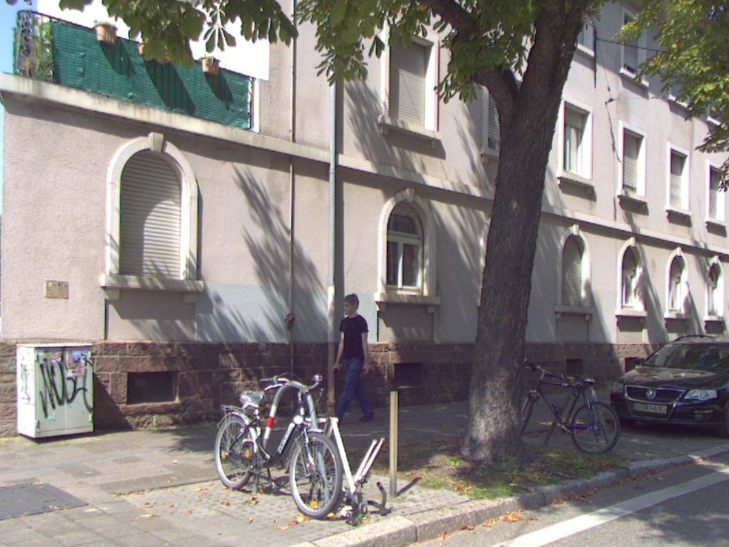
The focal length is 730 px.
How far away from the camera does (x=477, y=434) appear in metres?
7.94

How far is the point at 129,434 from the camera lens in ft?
28.2

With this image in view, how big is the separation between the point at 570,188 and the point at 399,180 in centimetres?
609

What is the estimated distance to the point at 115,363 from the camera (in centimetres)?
912

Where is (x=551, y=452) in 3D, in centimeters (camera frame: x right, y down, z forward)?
(216, 202, 872)

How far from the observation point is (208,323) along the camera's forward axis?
10.3 metres

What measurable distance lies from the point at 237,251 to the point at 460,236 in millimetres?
5479

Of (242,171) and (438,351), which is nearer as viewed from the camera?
(242,171)

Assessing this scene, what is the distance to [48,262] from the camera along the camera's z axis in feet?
28.3

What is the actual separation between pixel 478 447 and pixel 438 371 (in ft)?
19.7

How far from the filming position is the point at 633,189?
20332 mm

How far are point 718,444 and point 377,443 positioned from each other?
17.1 feet

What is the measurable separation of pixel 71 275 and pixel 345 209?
16.4 ft

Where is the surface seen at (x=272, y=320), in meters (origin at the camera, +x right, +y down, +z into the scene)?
(-1.41, 0.69, 11.15)

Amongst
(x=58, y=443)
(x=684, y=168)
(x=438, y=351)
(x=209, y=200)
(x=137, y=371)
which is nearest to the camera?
(x=58, y=443)

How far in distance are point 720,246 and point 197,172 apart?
1964 centimetres

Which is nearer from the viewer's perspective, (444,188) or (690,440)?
(690,440)

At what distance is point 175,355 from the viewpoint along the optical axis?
385 inches

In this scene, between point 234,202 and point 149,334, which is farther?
point 234,202

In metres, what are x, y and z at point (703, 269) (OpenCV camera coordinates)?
(10.32, -0.05, 23.66)

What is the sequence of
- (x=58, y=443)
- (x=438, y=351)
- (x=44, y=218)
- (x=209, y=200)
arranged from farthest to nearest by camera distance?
(x=438, y=351) → (x=209, y=200) → (x=44, y=218) → (x=58, y=443)

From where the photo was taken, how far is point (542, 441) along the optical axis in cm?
1019

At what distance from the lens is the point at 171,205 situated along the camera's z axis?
33.1 feet
